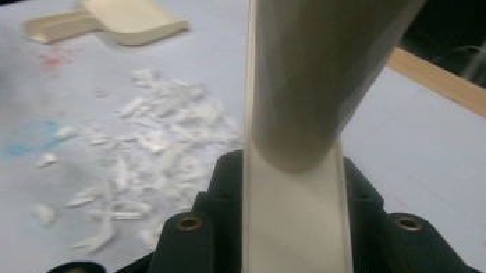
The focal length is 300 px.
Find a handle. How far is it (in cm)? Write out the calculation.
Location: (53, 28)
Endpoints: (28, 33), (97, 20)
Size in the image = √((97 - 28)² + (33 - 20)²) = 70 px
Physical size ≈ 8.7 cm
Depth = focal length × physical size / size in the image = 300 × 8.7 / 70 = 37.3 cm
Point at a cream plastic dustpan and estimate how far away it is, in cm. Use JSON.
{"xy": [135, 21], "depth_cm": 44.0}
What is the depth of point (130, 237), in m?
0.23
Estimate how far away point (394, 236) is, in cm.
6.7
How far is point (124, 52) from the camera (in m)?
0.39
